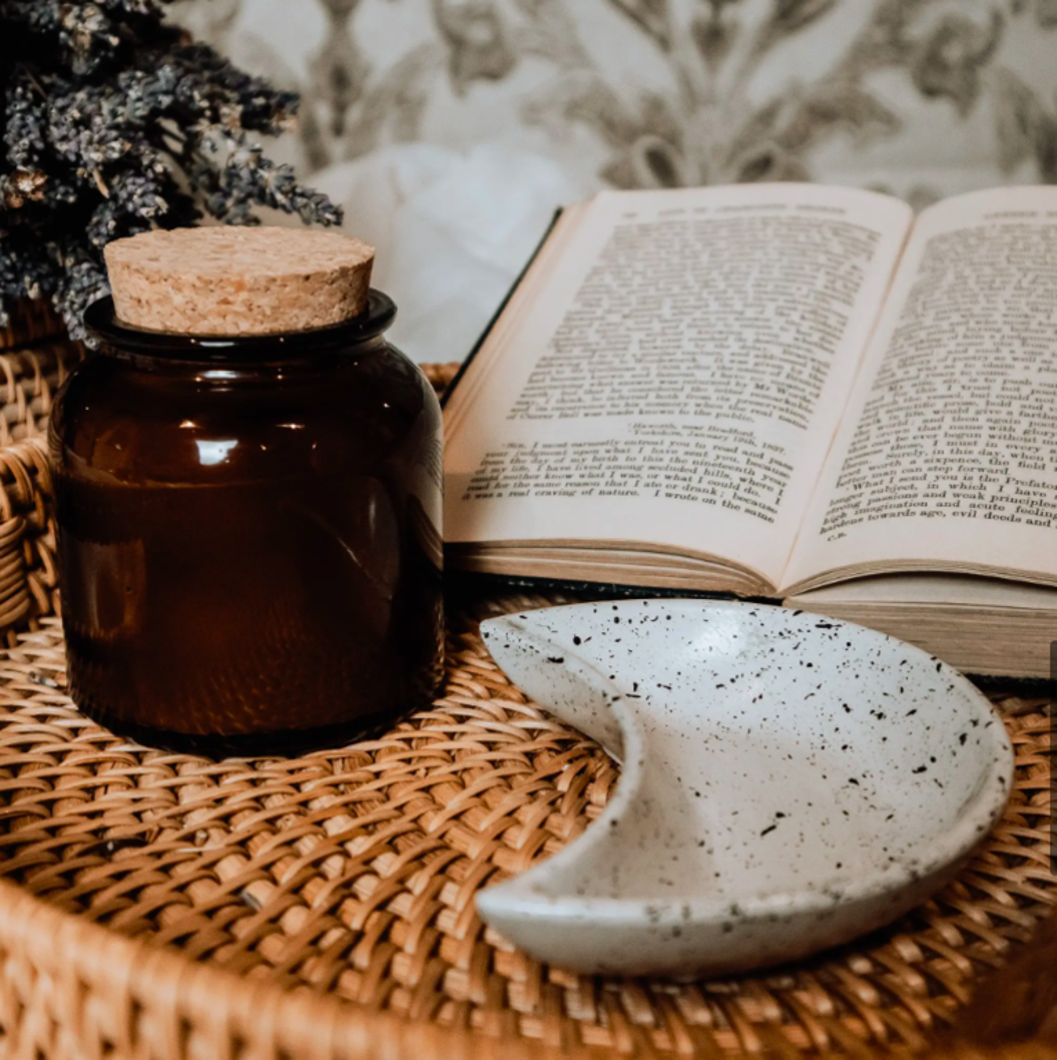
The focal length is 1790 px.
Which one is more in the foreground, the speckled ceramic dish near 747,783 or the book page near 676,371?
Answer: The speckled ceramic dish is nearer.
Tell me if the cork stopper is nearer to the camera than 15 centimeters. Reply YES or NO.
Answer: NO
What's the camera depth reading for the amber glass jar? (Unit: cm)
Answer: Estimated at 37.6 centimeters.
How much distance separates the camera from the jar neck rim? (Unit: cm)
Answer: About 37.0 centimeters from the camera.
which of pixel 1023,249 and pixel 54,828 does the camera see from farther away
Answer: Probably pixel 1023,249.
Estimate the extra distance from the camera to pixel 558,326 compared with pixel 679,630. (Unit: cm)
Answer: It's 11.4 centimeters deeper.
Q: distance between the speckled ceramic dish near 747,783 and the amber glass jar near 249,536? (Unit: cm)
Answer: That's roughly 12.1 centimeters.
